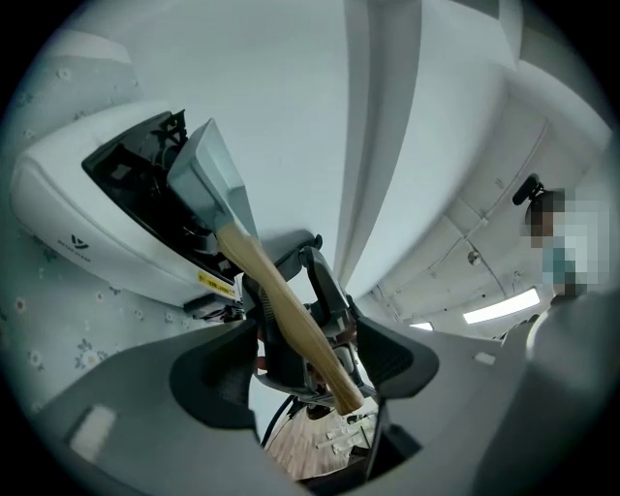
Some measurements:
Compare the surface at <376, 312> with the surface at <269, 237>: which one is closer to the camera? Tell me briefly. Answer: The surface at <269, 237>, it seems.
The surface at <279, 124> is how far from the camera? Tell me briefly. Answer: That's 37 centimeters.
Give me the range from the camera to the surface at <232, 134>. Tell me briefly. Answer: Estimated at 33 centimeters.
Is the surface at <406, 235> more in the foreground than the surface at <325, 195>? Answer: No
How far into the scene is the surface at <298, 147>, counting from the camera? Tell me briefly. Answer: Estimated at 45 centimeters.
Could you work out the distance between the surface at <406, 235> and the surface at <376, 312>? Tell me briefly. Answer: Close to 392 centimeters.
How far from the surface at <269, 237> is the surface at <325, 195>? Tell me briefly. Answer: ~36 centimeters
